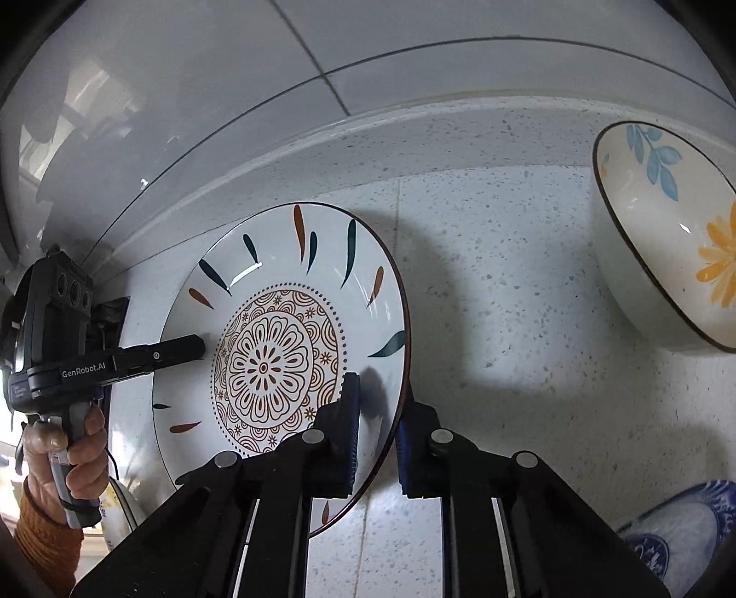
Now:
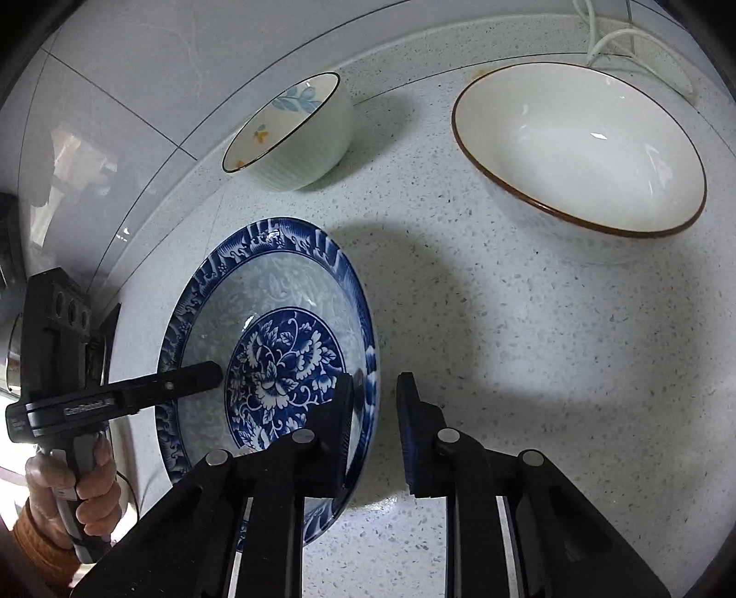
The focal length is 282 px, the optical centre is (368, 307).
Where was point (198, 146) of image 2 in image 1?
[361, 85]
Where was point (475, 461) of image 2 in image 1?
on the gripper
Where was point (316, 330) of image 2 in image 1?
moved
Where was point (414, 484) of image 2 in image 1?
on the gripper
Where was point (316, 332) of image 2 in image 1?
moved
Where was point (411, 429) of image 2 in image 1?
on the gripper
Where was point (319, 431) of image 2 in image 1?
on the gripper
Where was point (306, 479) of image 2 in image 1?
on the gripper
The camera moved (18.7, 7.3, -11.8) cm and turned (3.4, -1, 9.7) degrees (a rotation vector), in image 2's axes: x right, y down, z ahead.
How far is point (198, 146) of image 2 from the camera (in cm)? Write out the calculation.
In image 1: (361, 85)
Lens distortion: too large to triangulate
Estimated depth ≈ 25.7 cm
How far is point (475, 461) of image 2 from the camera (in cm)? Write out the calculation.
In image 1: it moves with the camera, so can't triangulate
Estimated depth ≈ 6.2 cm
